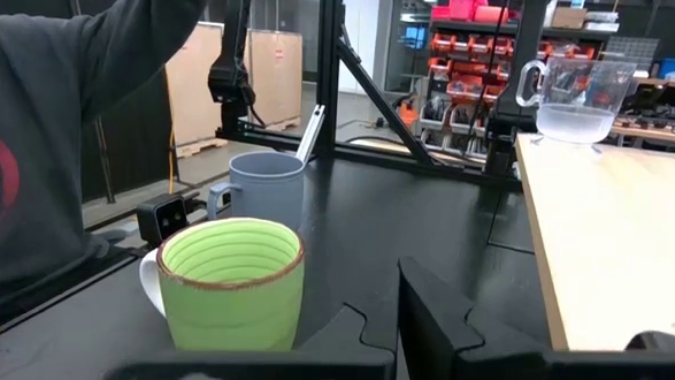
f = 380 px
Query: Identify the one nearer the gripper fingertips: the grey-blue mug seen at [263, 185] or the green mug seen at [223, 271].
Result: the green mug
